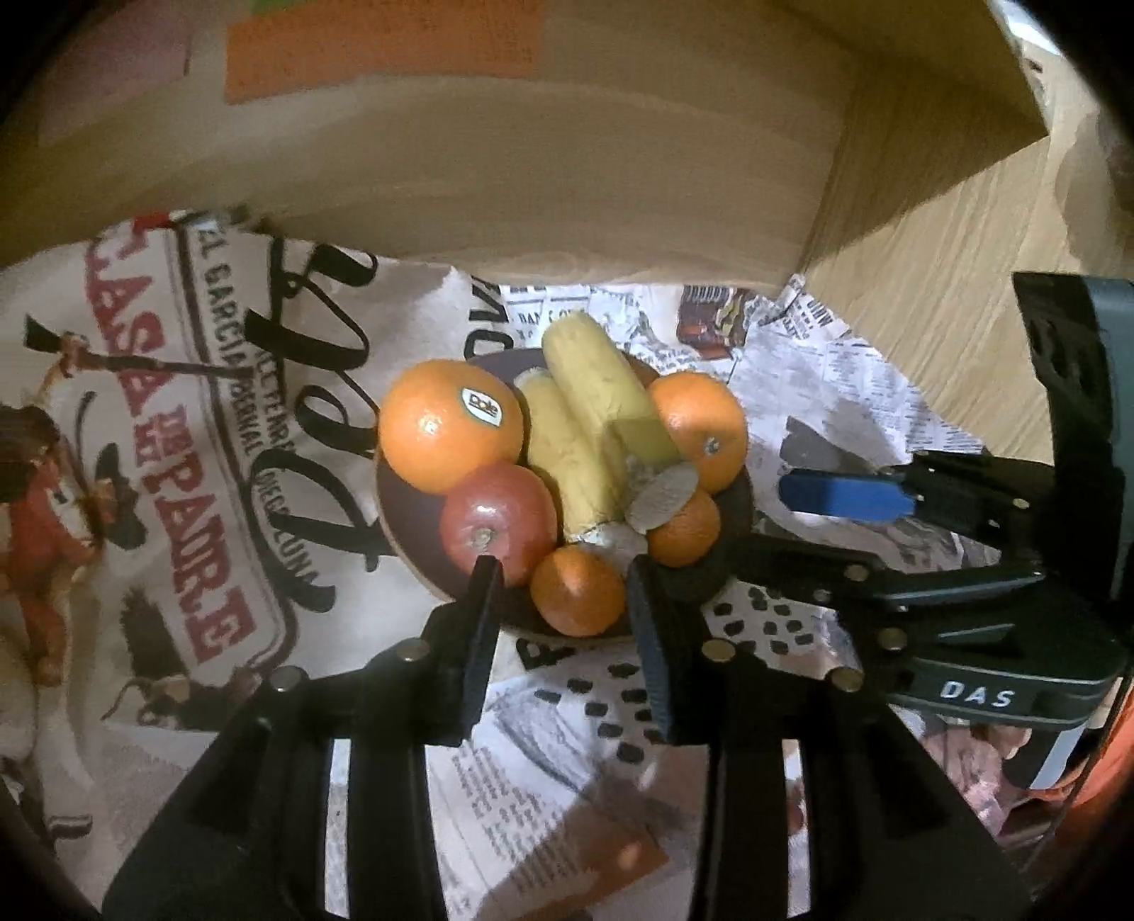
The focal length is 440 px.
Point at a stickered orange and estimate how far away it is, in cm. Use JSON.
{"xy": [451, 426], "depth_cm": 17.0}
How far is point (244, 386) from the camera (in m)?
0.169
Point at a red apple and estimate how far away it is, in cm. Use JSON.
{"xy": [497, 528], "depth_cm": 15.4}
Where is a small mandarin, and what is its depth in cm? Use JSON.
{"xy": [578, 592], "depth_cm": 14.3}
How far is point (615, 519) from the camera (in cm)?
16.8
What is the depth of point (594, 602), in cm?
14.5
